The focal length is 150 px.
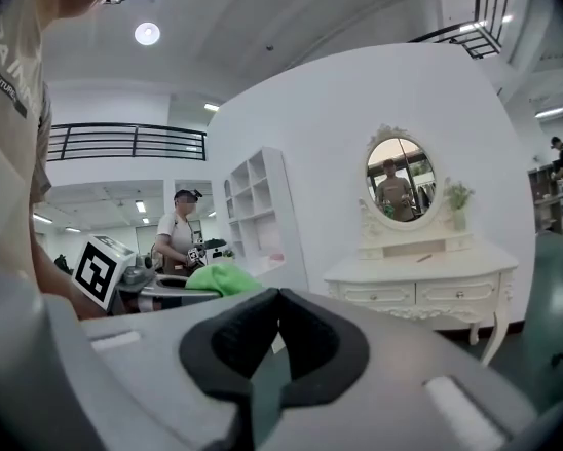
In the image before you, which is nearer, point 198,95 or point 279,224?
point 279,224

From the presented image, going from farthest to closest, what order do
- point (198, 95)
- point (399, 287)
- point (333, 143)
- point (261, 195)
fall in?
point (198, 95)
point (261, 195)
point (333, 143)
point (399, 287)

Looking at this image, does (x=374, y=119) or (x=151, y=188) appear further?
(x=151, y=188)

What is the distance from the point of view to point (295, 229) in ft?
5.395

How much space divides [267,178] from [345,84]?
116.4 cm

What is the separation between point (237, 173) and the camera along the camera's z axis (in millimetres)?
1959

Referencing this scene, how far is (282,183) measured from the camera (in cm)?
161.1

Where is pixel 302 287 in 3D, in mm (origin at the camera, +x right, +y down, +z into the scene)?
(224, 658, 1610)

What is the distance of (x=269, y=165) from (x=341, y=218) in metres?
0.882

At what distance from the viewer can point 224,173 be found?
2606mm

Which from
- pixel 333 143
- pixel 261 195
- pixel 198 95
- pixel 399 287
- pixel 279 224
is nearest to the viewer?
pixel 399 287

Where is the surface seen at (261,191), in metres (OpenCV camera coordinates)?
(-0.228, -0.385, 1.727)

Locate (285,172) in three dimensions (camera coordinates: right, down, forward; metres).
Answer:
(0.042, -0.595, 1.668)

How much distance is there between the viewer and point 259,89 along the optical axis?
1.759 m

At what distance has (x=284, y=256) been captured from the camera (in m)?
1.500

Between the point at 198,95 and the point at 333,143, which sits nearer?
the point at 333,143

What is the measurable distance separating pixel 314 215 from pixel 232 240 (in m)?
1.285

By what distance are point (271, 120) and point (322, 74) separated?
0.800 metres

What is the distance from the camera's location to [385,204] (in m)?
1.030

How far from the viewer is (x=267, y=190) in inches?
67.30

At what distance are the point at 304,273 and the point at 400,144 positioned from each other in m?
1.473

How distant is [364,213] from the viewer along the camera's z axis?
3.671 ft

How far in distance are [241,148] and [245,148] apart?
3.49 inches
